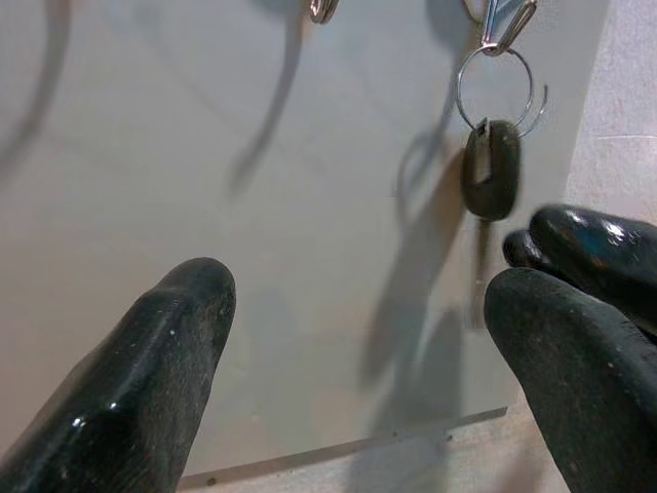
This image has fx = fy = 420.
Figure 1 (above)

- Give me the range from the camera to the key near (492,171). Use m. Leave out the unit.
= 0.153
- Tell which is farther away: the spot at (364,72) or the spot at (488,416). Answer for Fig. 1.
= spot at (488,416)
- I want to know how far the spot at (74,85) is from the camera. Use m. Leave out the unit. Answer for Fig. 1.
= 0.112
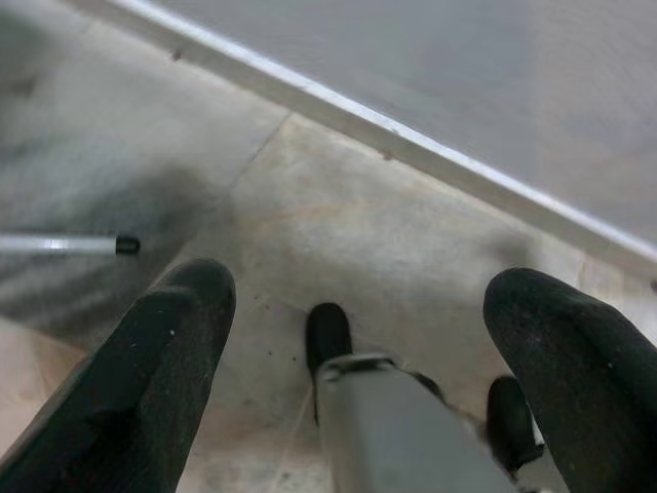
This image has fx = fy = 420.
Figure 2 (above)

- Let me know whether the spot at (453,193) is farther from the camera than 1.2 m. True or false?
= false
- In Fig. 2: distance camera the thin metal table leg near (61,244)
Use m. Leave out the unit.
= 0.633
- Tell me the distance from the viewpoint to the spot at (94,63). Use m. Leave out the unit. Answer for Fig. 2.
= 0.678
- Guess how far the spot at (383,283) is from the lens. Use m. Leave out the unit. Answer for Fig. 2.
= 0.679
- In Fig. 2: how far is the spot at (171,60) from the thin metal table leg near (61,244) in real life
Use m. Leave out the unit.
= 0.341
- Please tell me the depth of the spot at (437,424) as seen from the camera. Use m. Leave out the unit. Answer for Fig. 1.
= 0.203
